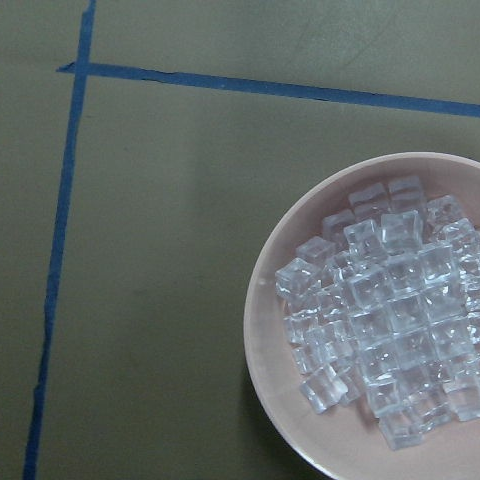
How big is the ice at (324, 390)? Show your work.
True size: about 2.7 cm
Edges: (311, 374), (335, 404)
Size in pixels = sqrt((335 - 311)^2 + (404 - 374)^2) = 38 px
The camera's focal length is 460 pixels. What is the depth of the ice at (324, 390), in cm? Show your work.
Depth = focal length * true size / size in pixels = 460 * 2.7 / 38 = 32.7 cm
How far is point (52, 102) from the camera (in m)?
0.366
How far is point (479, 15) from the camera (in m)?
0.366
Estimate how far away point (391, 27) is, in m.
0.366
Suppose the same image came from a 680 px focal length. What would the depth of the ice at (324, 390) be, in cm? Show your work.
Depth = focal length * true size / size in pixels = 680 * 2.7 / 38 = 48.3 cm
